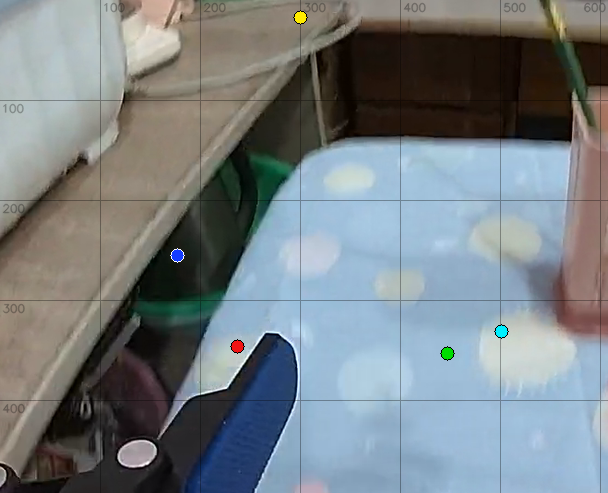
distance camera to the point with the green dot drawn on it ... 349 mm.
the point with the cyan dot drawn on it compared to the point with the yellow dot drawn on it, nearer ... The point with the cyan dot drawn on it.
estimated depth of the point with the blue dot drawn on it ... 693 mm.
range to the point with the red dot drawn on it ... 387 mm.
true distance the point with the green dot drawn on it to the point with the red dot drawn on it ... 142 mm.
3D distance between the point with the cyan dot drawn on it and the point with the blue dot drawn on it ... 446 mm.
